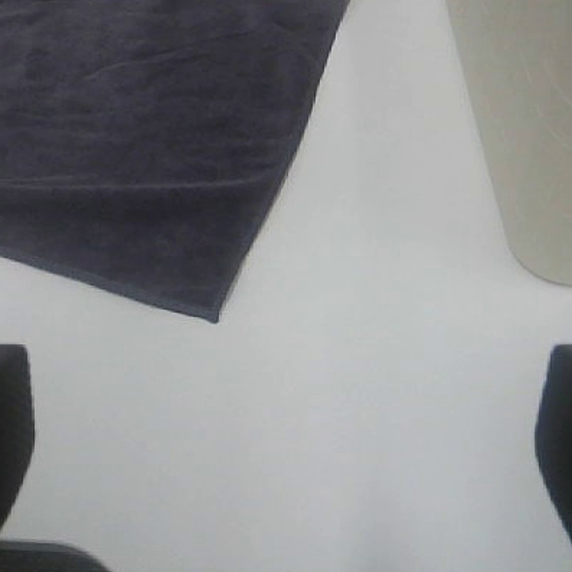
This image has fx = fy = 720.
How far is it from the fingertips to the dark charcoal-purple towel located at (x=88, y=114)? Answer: 16.4 inches.
